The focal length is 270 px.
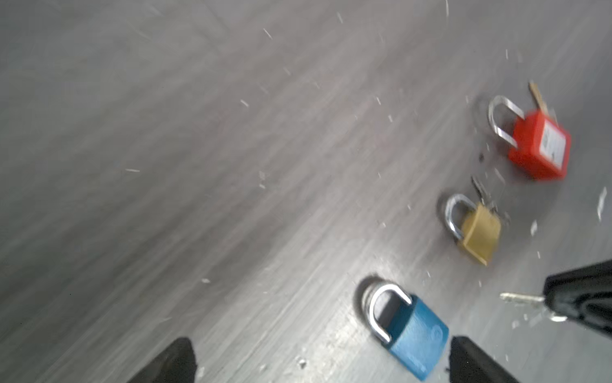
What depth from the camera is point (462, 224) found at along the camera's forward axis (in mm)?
206

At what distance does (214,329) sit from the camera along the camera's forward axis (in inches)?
5.74

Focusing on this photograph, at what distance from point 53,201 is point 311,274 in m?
0.13

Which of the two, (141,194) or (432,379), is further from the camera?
(432,379)

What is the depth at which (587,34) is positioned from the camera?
288mm

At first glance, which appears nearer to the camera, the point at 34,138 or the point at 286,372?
the point at 34,138

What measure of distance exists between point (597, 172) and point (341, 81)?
0.975 feet

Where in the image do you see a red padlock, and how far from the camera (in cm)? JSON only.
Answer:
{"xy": [540, 144], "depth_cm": 21.4}

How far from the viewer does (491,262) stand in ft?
0.70

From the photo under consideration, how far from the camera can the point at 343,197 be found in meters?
0.18

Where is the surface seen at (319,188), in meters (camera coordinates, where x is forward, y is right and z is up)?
(0.172, 0.009, 0.002)

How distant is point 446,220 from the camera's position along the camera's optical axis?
0.655 ft

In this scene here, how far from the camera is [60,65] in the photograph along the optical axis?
13.8cm

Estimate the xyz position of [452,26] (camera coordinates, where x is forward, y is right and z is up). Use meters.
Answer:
(0.223, 0.122, 0.127)

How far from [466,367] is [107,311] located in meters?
0.15

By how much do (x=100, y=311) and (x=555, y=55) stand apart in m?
0.41

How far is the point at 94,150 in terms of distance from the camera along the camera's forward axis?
138 mm

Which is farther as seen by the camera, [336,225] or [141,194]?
[336,225]
